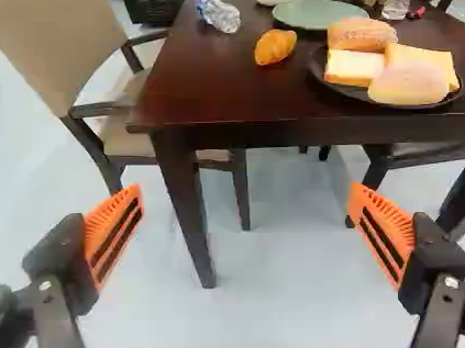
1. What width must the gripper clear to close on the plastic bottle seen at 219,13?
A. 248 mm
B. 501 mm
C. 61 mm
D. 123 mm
C. 61 mm
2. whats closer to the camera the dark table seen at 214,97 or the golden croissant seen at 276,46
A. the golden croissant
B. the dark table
B. the dark table
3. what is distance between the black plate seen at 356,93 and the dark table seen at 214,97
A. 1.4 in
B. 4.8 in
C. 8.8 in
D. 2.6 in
C. 8.8 in
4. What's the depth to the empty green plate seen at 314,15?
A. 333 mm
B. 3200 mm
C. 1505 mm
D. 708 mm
D. 708 mm
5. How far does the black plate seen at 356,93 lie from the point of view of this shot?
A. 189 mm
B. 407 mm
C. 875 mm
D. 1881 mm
B. 407 mm
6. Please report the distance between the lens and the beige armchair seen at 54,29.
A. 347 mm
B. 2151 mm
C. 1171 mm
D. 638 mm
D. 638 mm
